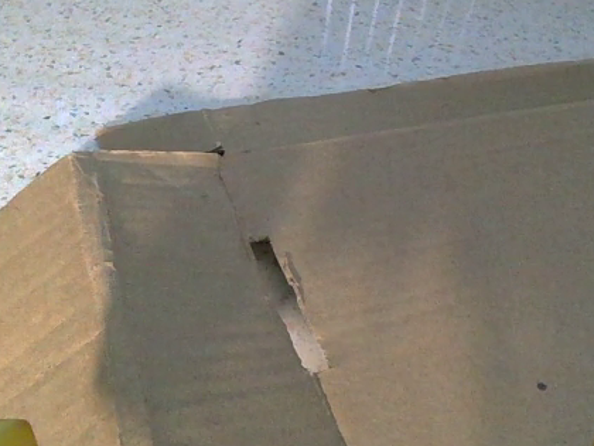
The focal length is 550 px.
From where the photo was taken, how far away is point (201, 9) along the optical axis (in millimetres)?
351

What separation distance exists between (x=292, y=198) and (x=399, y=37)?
0.588 ft

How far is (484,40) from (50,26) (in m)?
0.262

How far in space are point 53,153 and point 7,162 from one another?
0.019 metres

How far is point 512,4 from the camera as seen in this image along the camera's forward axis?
39.3cm

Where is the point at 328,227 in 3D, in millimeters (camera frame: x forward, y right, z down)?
(207, 12, 2)

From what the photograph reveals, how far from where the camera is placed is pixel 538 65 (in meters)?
0.313

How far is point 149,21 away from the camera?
0.334m

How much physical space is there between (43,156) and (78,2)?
0.486 ft

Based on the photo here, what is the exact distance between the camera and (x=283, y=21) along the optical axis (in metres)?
0.347

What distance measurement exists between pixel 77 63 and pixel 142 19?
59 mm

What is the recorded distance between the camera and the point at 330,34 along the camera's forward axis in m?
0.341

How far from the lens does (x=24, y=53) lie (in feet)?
0.987

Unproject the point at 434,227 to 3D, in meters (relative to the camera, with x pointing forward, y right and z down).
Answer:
(0.212, 0.053, 0.002)

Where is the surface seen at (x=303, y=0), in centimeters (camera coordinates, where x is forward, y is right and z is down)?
(37.0, 0.4, -14.6)

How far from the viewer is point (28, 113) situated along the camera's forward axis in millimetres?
264

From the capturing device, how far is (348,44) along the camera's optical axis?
0.334m

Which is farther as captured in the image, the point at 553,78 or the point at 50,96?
the point at 553,78

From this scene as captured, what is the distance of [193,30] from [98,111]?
9.3 centimetres
